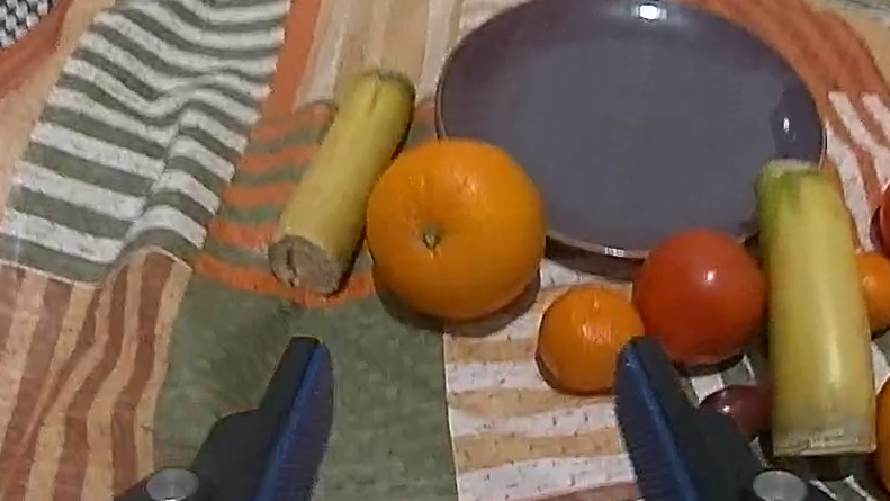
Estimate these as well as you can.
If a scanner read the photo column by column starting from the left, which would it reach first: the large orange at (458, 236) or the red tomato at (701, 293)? The large orange.
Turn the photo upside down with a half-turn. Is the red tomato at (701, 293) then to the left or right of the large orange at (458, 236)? Left.
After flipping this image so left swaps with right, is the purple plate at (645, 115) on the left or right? Left.
